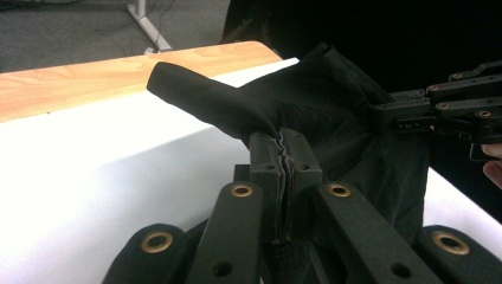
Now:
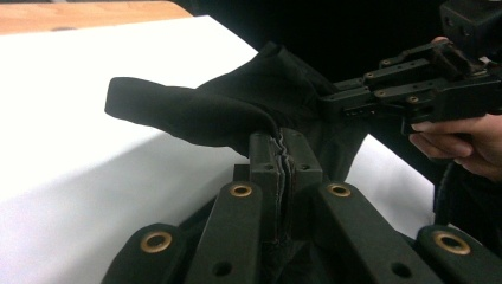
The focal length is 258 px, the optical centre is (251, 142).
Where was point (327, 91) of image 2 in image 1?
moved
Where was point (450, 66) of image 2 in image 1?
out of view
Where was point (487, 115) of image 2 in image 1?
out of view
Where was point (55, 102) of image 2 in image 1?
[167, 169]
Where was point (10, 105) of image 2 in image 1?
[133, 174]
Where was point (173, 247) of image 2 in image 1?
on the gripper
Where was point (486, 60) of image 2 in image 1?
out of view
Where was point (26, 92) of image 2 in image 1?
[145, 159]
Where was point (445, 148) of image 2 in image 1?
out of view
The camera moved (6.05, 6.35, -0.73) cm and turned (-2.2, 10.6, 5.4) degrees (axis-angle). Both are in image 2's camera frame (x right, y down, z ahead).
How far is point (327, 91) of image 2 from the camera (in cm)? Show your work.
Match in image 1: it moved, so can't triangulate
Depth by eye ≈ 20.6 cm
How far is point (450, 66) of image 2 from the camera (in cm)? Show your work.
Match in image 1: out of view, so can't triangulate
Depth by eye ≈ 18.5 cm
